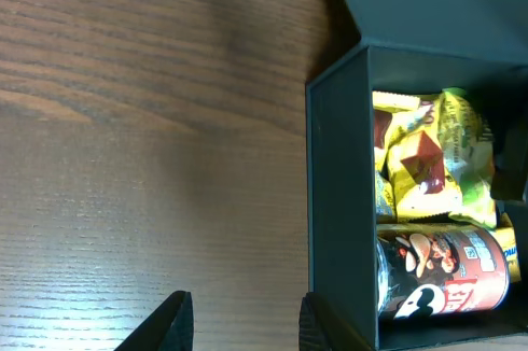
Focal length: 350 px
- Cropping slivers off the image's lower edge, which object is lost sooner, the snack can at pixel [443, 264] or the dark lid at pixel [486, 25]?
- the snack can
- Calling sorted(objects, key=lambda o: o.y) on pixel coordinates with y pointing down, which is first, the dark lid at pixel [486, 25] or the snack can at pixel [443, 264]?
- the dark lid
